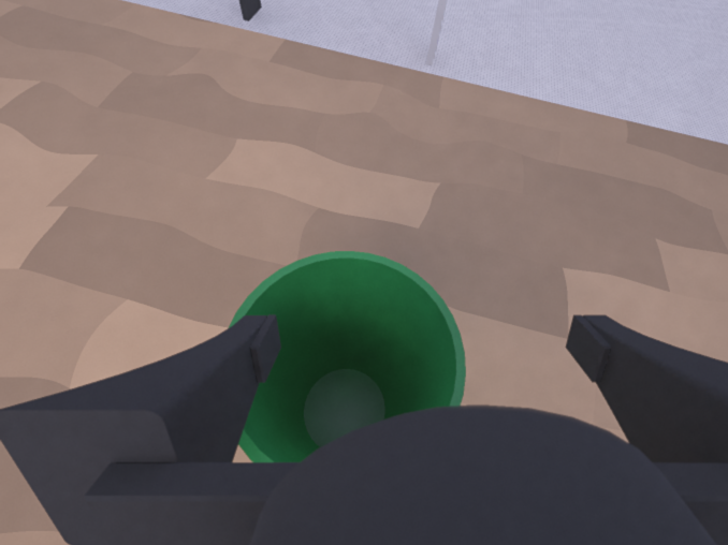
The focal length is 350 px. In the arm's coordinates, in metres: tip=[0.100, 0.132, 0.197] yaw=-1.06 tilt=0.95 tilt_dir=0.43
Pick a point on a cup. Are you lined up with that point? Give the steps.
Cup: pixel (348, 352)
Spot straight below the gripper: (381, 405)
Gap right in the picture ~ -0.021 m
Gap up in the picture ~ 0.023 m
Picture right, in the arm's axes = (cos(yaw), sin(yaw)) = (cos(-1.06), sin(-1.06)) = (0.489, -0.872)
Picture up, in the arm's axes = (-sin(yaw), cos(yaw)) = (0.872, 0.489)
Move = gap right * picture right + gap up * picture up = -0.021 * (0.489, -0.872) + 0.023 * (0.872, 0.489) = (0.010, 0.030) m
Goal = tip + move = (0.100, 0.132) + (0.010, 0.030) = (0.110, 0.162) m
Length of the move = sqrt(0.010**2 + 0.030**2) = 0.032 m
Lined up (within 0.02 m)? 0.032 >= 0.02, so no
